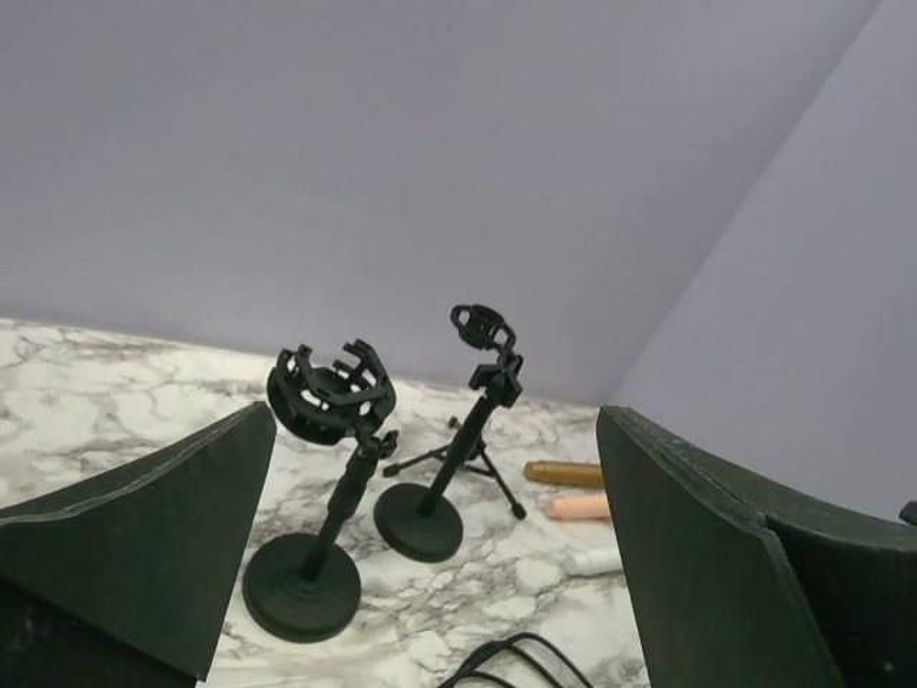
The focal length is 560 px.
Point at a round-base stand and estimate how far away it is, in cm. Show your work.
Location: (297, 609)
Endpoints: (250, 562), (353, 614)
Size in the image = sqrt((353 - 250)^2 + (614 - 562)^2) = 115 px
Actual size ≈ 10.6 cm
Distance from the camera = focal length * actual size / size in the image = 560 * 10.6 / 115 = 51.6 cm
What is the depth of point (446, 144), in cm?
73.8
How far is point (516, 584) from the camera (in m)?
0.648
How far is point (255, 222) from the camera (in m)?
0.704
